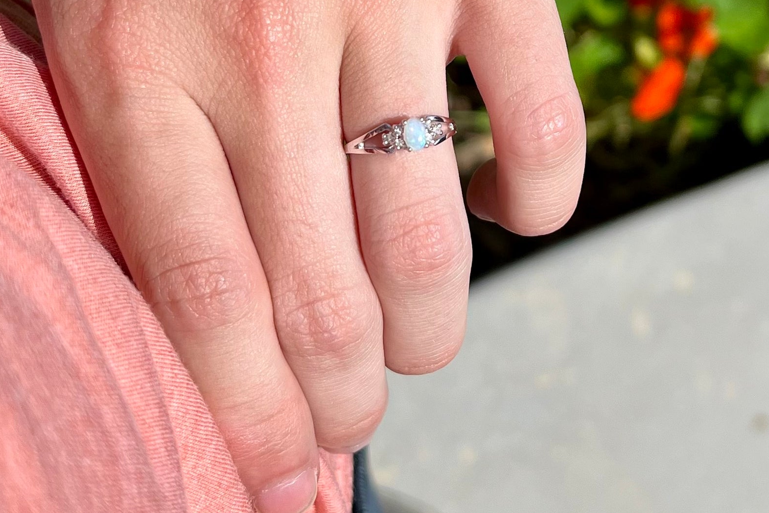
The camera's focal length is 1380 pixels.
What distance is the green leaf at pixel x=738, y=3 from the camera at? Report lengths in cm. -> The depth is 55.7 cm.
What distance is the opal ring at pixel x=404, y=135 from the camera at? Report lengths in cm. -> The depth is 27.6 cm.
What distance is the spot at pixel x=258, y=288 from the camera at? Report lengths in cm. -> The depth is 27.8 cm.
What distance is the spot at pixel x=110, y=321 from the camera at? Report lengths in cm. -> The depth is 25.7 cm.
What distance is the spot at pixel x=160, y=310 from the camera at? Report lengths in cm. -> The depth is 27.5 cm.
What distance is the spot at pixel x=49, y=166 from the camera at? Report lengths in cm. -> The depth is 27.8 cm.
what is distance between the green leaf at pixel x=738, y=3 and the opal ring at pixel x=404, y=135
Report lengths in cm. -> Around 31.4 cm, point to point.
